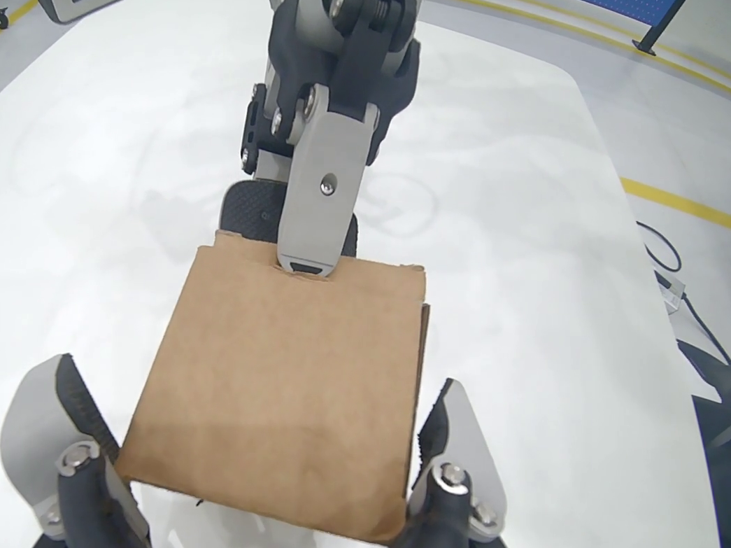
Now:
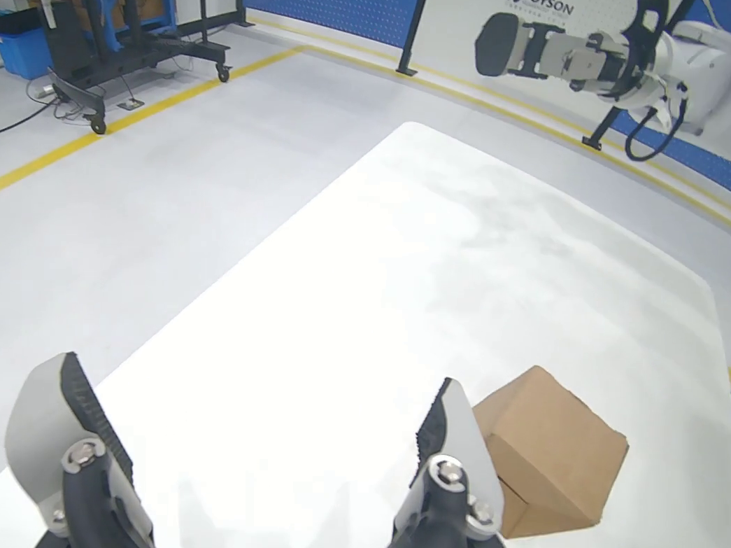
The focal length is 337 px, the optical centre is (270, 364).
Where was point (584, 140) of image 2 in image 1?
out of view
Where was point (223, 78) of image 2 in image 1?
[1, 24]
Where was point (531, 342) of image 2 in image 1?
hidden
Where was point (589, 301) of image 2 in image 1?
[410, 130]
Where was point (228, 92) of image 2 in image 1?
[12, 37]
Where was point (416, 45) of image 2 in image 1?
out of view
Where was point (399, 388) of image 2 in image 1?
[108, 361]
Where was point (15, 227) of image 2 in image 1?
out of view
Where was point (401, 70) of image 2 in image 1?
out of view
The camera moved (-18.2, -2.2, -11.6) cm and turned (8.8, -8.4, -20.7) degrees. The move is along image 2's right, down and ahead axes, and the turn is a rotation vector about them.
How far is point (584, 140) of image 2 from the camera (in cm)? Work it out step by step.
Match in image 1: out of view, so can't triangulate
Depth ≈ 205.1 cm
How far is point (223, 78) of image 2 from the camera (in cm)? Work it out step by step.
Match in image 1: (1, 24)
Lens distortion: too large to triangulate
Depth ≈ 209.3 cm
